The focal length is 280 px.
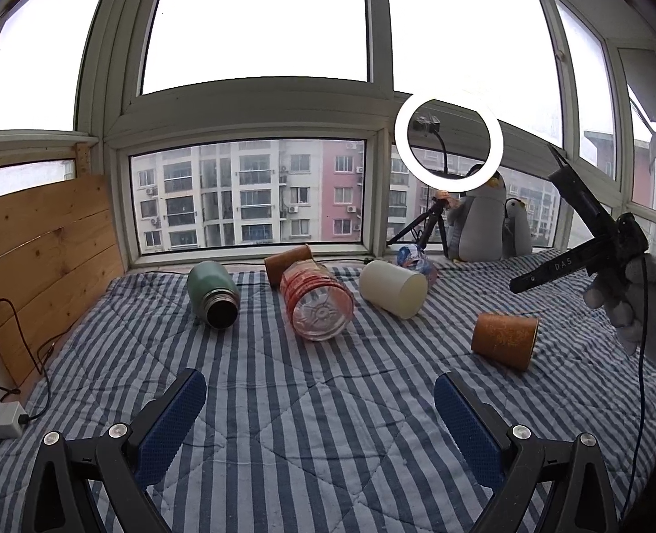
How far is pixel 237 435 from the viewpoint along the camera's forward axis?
0.664 feet

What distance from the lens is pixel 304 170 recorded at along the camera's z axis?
0.684 meters

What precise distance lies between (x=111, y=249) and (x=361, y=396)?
64.6 cm

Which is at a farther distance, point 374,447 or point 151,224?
point 151,224

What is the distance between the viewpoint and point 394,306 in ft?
1.276

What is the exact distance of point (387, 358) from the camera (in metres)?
0.318

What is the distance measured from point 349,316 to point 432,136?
0.510 meters

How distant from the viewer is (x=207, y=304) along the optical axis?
34.4 cm

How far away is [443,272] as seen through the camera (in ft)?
1.947

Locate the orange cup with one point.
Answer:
[504, 340]

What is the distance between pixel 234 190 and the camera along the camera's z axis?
2.186 ft

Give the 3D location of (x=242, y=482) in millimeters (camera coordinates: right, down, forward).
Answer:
(-65, 163, 157)

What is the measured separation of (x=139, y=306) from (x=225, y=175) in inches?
15.37

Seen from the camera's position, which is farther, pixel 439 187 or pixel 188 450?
pixel 439 187

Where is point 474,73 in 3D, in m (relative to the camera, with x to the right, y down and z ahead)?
(0.466, -0.623, 0.637)

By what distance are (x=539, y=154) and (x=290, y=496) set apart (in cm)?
113.7

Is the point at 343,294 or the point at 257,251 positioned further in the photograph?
the point at 257,251

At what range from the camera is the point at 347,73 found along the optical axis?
57.1 centimetres
